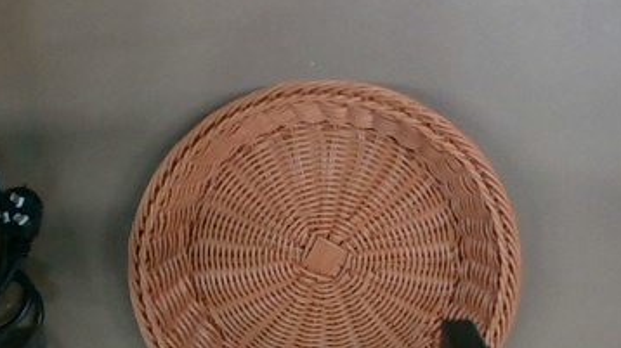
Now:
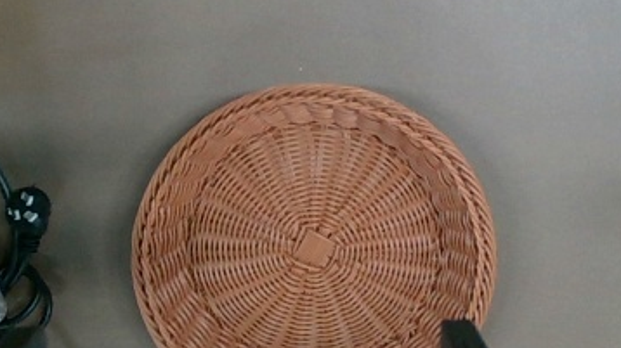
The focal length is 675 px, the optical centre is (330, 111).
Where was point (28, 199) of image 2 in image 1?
[18, 201]
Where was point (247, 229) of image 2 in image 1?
[252, 235]
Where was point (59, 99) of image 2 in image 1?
[52, 93]
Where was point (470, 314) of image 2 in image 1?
[491, 328]
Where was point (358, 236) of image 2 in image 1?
[371, 244]
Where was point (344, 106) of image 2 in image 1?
[359, 105]
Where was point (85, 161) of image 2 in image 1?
[80, 161]
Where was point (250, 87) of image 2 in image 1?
[258, 83]
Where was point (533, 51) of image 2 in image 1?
[563, 47]
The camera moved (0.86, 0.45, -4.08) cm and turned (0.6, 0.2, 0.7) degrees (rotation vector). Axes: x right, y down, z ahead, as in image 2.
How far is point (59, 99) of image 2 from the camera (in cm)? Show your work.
In image 1: (52, 93)
Lens distortion: small
Without the rotation = (52, 93) rotated by (-0.6, -0.2, -0.7) degrees = (49, 103)
Parallax in x = 49 - 59 = -10 px
Pixels from centre = 49 - 330 = -281 px
Depth = (focal length * move right - pixels from centre * move ahead) / parallax = (675 * 0.86 - (-281) * (-4.08)) / (-10) = (580.5 - 1146.48) / (-10) = -565.98 / (-10) = 56.6 cm
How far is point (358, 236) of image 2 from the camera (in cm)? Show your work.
In image 1: (371, 244)
Lens distortion: small
Without the rotation = (371, 244) rotated by (-0.6, -0.2, -0.7) degrees = (370, 251)
Parallax in y = 251 - 236 = 15 px
Pixels from centre = 251 - 111 = 140 px
Depth = (focal length * move down - pixels from centre * move ahead) / parallax = (675 * 0.45 - 140 * (-4.08)) / 15 = (303.75 - (-571.2)) / 15 = 874.95 / 15 = 58.3 cm
